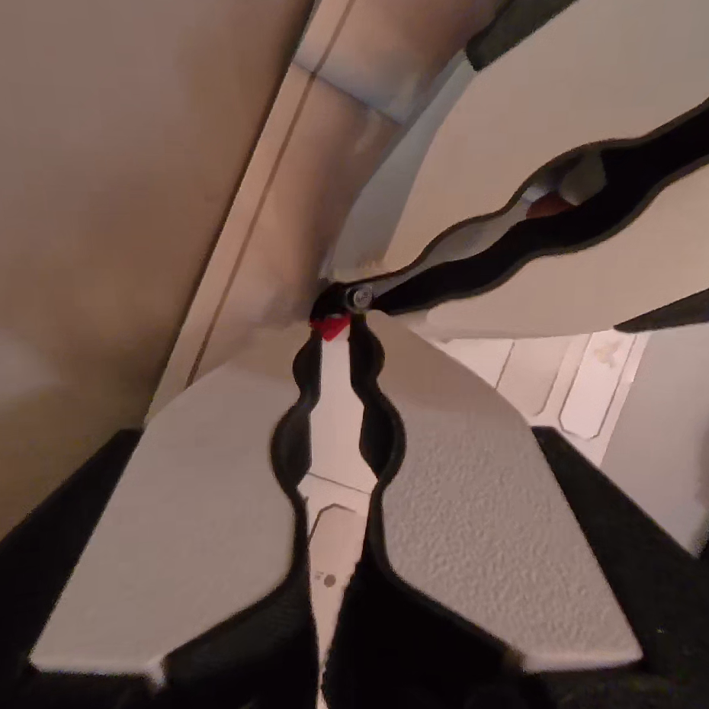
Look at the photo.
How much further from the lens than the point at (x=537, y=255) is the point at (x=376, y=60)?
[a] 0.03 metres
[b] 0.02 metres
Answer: [a]
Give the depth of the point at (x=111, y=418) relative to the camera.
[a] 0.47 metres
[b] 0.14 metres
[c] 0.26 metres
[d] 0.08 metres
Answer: [b]
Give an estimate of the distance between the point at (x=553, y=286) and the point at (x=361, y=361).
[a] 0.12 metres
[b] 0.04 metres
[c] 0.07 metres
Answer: [b]
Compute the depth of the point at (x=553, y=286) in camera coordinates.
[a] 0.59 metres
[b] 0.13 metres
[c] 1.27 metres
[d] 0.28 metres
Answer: [b]
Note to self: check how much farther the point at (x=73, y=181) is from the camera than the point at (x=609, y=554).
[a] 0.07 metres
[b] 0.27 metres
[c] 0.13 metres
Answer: [a]
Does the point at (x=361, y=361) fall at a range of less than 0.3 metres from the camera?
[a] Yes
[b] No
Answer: [a]
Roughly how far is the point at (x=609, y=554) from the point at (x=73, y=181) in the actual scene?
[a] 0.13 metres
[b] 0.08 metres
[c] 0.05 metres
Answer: [a]
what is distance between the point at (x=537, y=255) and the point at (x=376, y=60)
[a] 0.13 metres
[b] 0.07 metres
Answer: [b]
